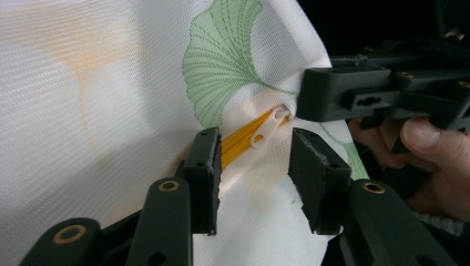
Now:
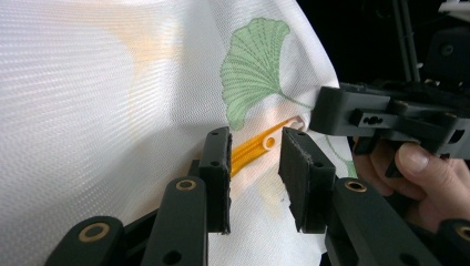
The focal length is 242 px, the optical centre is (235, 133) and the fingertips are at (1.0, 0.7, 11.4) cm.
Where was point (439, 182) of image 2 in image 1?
[452, 157]
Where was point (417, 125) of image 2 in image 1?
[423, 100]
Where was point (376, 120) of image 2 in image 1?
[373, 100]
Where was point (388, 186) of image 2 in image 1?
[399, 159]
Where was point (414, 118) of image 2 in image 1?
[420, 91]
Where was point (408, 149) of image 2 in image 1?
[414, 125]
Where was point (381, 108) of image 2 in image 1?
[380, 83]
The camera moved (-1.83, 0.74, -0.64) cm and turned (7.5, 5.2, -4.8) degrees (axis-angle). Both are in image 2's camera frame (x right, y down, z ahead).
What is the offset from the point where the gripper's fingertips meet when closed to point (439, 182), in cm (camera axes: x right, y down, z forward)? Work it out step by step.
Match in image 1: (452, 157)
Lens distortion: small
Without the rotation = (452, 157) rotated by (-7.5, -5.2, 4.8) degrees = (416, 203)
Shift in x = 416 - 439 = -23 px
Pixels from centre = 416 - 235 = 181 px
Depth = (focal length * move right - pixels from centre * move ahead) / shift = (242 * (-1.83) - 181 * (-0.64)) / (-23) = (-442.86 - (-115.84)) / (-23) = -327.02 / (-23) = 14.2 cm
Right of the camera ≈ 12.2 cm
Down from the camera ≈ 2.9 cm
Offset = (right, down, depth) - fingertips = (12.2, 2.9, 14.2) - (1.0, 0.7, 11.4) = (11.2, 2.2, 2.8) cm
Between the fingers? no
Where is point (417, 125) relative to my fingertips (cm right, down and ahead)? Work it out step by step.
Match in image 1: (423, 100)
Lens distortion: small
Without the rotation = (423, 100) rotated by (-7.5, -5.2, 4.8) degrees = (390, 147)
Shift in x = 390 - 417 = -27 px
Pixels from centre = 390 - 235 = 155 px
Depth = (focal length * move right - pixels from centre * move ahead) / shift = (242 * (-1.83) - 155 * (-0.64)) / (-27) = (-442.86 - (-99.2)) / (-27) = -343.66 / (-27) = 12.7 cm
Right of the camera ≈ 9.7 cm
Down from the camera ≈ -0.4 cm
Offset = (right, down, depth) - fingertips = (9.7, -0.4, 12.7) - (1.0, 0.7, 11.4) = (8.7, -1.1, 1.3) cm
Between the fingers? no
